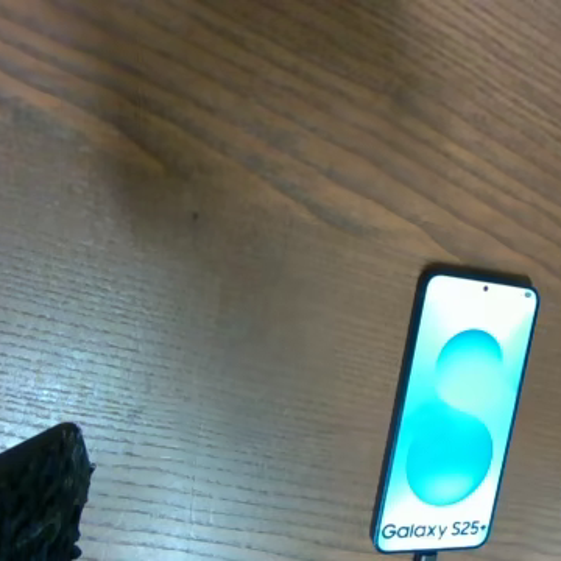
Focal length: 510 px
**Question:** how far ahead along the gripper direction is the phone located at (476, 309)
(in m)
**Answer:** 0.166 meters.

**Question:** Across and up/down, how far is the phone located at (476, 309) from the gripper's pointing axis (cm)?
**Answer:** Right: 7.4 centimeters and down: 6.1 centimeters.

